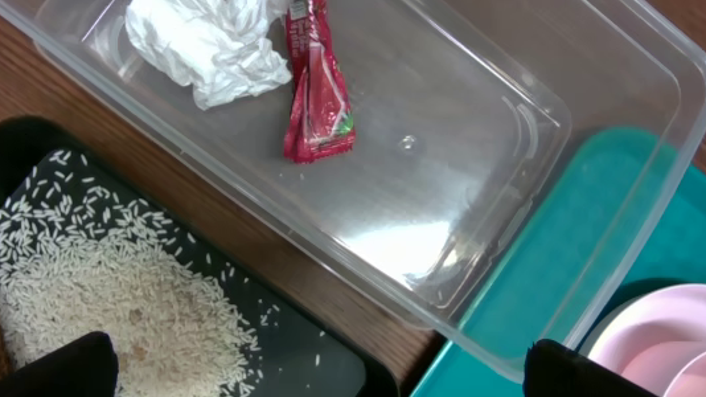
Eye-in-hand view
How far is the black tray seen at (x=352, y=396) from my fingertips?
approx. 21 cm
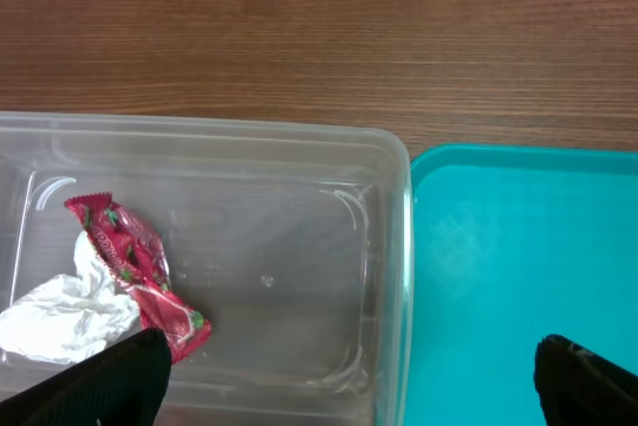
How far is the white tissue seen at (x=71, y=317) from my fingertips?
approx. 25 cm
